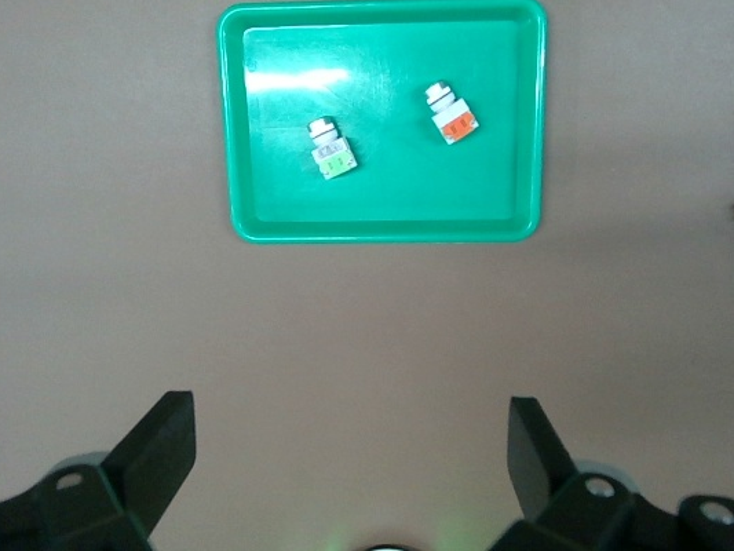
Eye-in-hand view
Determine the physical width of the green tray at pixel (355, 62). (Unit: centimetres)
33.7

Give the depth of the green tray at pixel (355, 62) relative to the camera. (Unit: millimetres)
571

